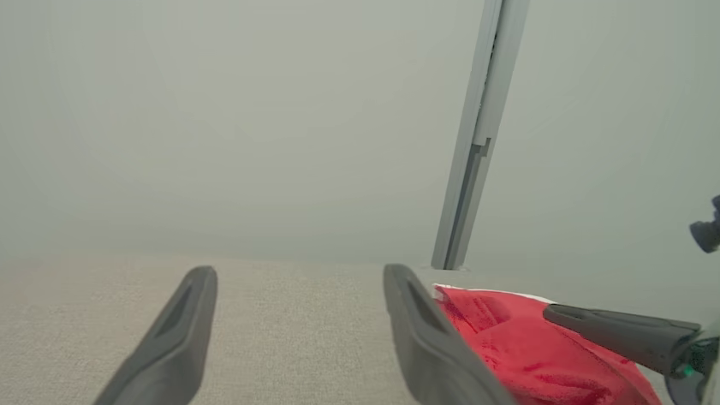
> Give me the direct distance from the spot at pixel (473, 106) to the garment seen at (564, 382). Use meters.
0.620 meters
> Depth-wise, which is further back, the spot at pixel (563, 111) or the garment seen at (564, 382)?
The spot at pixel (563, 111)
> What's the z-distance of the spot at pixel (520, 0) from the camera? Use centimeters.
77.2 centimeters
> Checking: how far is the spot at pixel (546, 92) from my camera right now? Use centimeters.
81.2 centimeters
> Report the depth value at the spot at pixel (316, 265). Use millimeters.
511 millimeters
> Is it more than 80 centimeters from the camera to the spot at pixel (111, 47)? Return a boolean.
False
